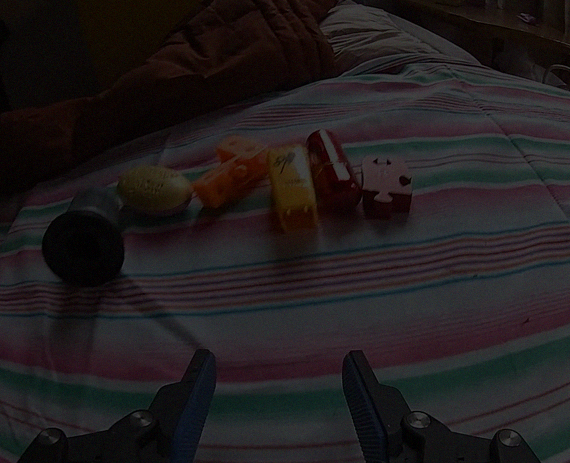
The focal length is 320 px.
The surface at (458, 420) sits 106 mm from the camera.
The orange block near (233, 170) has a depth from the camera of 220 mm.
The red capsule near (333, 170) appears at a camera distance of 199 mm.
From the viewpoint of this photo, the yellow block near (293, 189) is 184 mm away.
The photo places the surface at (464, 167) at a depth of 214 mm.
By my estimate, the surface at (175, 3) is 638 mm from the camera.
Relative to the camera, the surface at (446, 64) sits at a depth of 332 mm.
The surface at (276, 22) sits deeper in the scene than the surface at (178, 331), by 181 mm.
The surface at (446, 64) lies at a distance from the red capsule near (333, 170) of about 282 mm.
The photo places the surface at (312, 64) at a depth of 354 mm.
